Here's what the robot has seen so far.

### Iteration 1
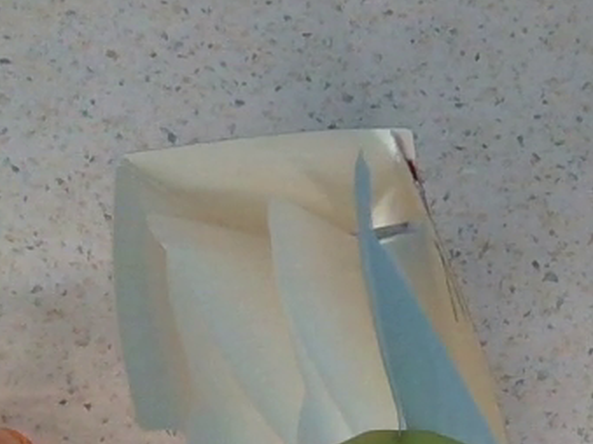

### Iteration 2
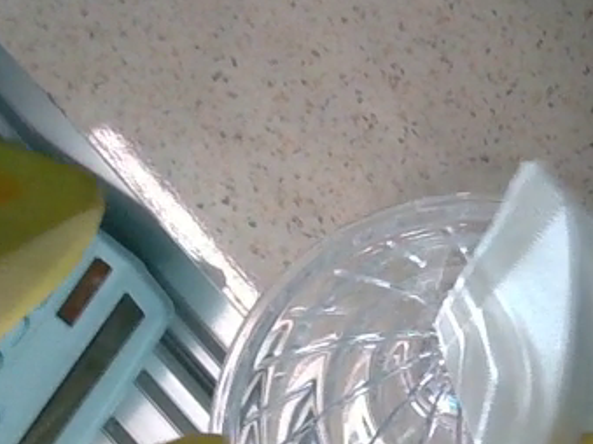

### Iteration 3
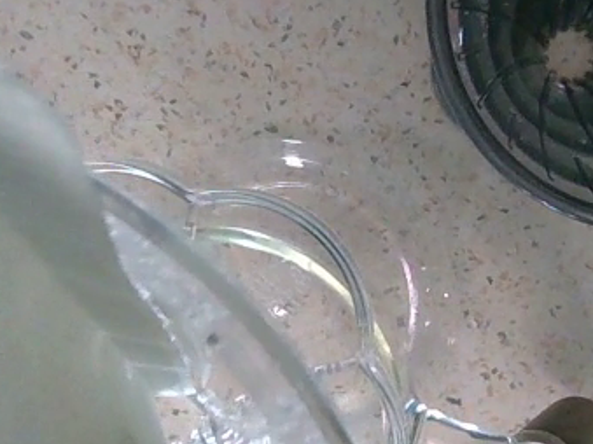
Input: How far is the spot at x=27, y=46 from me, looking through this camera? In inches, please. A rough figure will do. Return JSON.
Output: {"answer_in": 10}
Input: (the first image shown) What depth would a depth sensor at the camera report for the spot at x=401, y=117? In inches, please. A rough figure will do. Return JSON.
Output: {"answer_in": 10}
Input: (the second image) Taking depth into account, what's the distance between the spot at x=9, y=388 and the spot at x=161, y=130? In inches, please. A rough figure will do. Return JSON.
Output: {"answer_in": 5}
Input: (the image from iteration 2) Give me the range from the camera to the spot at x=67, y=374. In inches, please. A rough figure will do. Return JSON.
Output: {"answer_in": 13}
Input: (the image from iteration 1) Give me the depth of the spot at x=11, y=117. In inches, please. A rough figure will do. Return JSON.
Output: {"answer_in": 11}
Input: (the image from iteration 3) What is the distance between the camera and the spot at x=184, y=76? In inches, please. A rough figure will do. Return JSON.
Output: {"answer_in": 10}
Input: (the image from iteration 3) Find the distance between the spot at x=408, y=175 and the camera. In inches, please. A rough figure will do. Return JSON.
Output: {"answer_in": 9}
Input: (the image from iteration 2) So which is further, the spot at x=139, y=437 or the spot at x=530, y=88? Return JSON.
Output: {"answer": "spot at x=139, y=437"}
